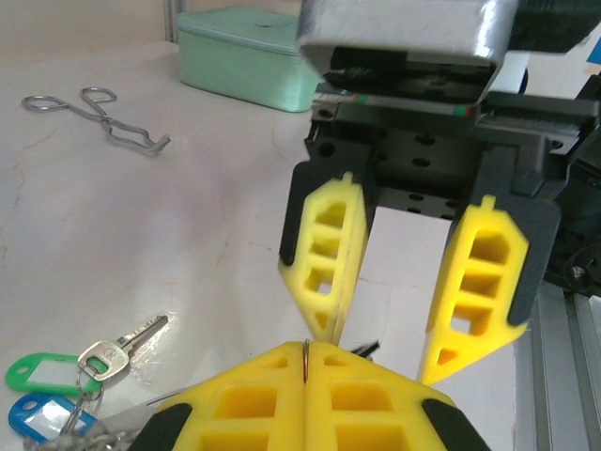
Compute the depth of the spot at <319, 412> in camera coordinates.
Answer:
6.2 cm
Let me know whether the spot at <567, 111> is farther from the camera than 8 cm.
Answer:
yes
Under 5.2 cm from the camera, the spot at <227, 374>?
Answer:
no
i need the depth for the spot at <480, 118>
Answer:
12.3 cm
